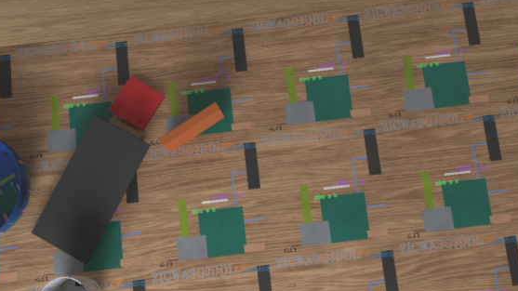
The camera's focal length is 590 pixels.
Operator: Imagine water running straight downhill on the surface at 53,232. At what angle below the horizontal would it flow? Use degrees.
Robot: approximately 9 deg
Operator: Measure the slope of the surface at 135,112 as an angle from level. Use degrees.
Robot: approximately 0 deg
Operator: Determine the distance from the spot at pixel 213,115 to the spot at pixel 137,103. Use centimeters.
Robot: approximately 17.1cm
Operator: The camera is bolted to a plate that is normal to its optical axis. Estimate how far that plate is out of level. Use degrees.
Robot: approximately 9 deg
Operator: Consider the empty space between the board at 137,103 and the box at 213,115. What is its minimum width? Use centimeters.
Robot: approximately 5.3cm
